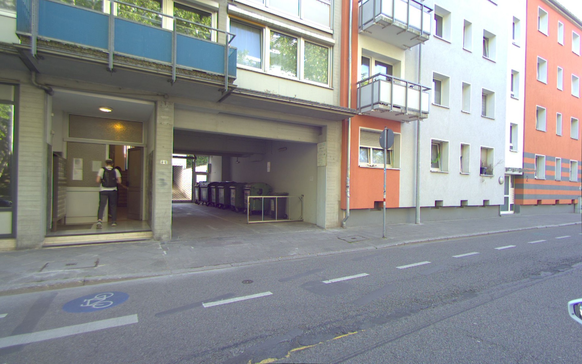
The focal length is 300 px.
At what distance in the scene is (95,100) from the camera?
292 inches

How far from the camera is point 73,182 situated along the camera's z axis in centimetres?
862

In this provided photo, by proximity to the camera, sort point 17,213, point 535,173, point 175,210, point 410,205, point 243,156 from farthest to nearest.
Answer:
point 535,173
point 243,156
point 175,210
point 410,205
point 17,213

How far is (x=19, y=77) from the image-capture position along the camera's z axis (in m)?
6.14

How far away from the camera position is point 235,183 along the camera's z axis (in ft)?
51.0

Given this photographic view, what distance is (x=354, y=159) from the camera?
10.5 meters

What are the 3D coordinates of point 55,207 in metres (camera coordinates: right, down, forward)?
(-6.65, 0.62, 8.34)

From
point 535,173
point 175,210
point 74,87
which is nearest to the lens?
point 74,87

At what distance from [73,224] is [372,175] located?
31.0 ft

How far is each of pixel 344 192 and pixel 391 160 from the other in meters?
2.93

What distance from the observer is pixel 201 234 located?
8.11 meters

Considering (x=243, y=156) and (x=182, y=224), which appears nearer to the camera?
(x=182, y=224)

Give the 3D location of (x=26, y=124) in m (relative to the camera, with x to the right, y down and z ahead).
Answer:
(-5.51, -1.18, 6.17)

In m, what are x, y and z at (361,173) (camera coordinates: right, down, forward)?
(2.44, -0.36, 10.68)

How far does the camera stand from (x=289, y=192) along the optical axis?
1242 cm

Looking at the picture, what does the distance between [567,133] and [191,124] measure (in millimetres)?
25324

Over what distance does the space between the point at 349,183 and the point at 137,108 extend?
6.94 meters

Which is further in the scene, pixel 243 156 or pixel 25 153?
pixel 243 156

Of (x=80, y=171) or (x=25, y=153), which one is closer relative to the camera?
(x=25, y=153)

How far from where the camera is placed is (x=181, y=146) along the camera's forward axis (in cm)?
1345

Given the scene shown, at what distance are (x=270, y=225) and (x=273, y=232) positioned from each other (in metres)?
0.90

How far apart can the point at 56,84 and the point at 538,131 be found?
22.9 metres

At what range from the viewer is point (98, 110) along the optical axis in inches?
340
